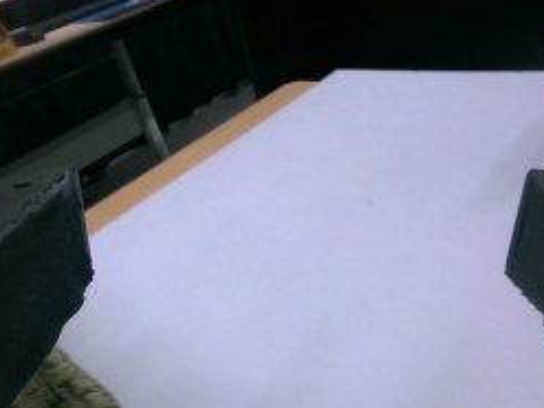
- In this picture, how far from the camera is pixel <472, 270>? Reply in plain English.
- Roughly 31.2 cm from the viewpoint.
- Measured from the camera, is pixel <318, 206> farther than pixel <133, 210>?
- No
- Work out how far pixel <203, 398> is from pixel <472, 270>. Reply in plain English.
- roughly 18.8 cm
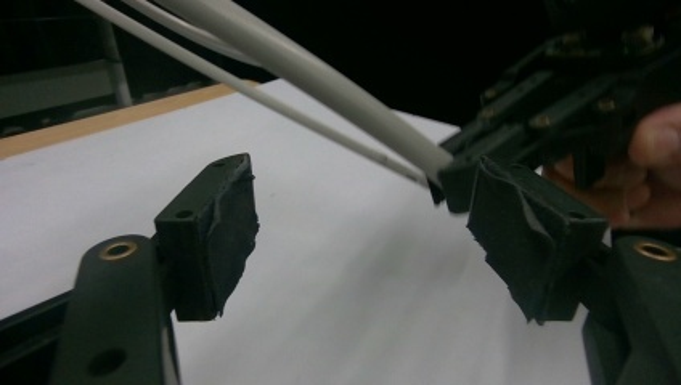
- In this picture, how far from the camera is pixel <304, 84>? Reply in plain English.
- Roughly 11.4 cm from the viewpoint.
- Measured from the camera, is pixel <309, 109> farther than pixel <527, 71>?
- Yes
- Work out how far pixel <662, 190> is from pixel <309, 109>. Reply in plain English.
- roughly 39.8 cm
